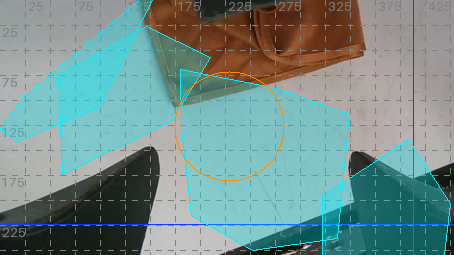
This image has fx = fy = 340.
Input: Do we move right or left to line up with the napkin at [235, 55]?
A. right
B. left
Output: B
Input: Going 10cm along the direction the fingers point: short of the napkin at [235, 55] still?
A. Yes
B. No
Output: A
